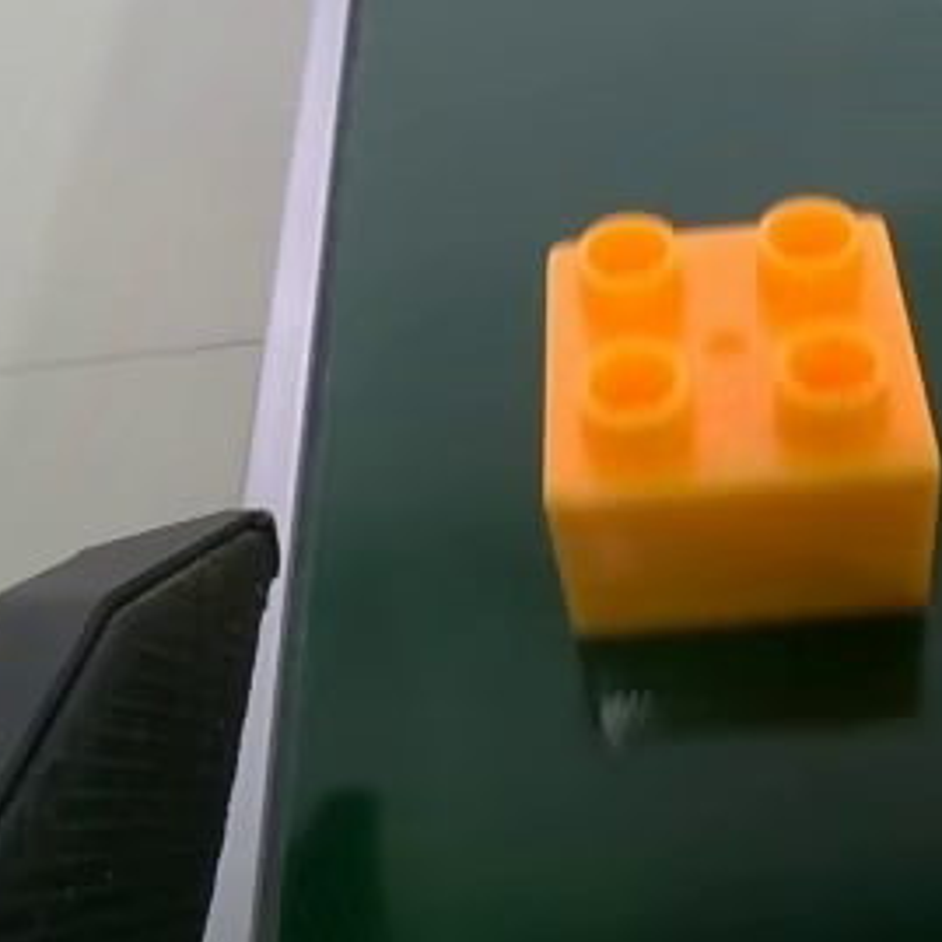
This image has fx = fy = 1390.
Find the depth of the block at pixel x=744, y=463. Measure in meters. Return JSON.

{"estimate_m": 0.100}

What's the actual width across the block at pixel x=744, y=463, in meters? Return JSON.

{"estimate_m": 0.028}

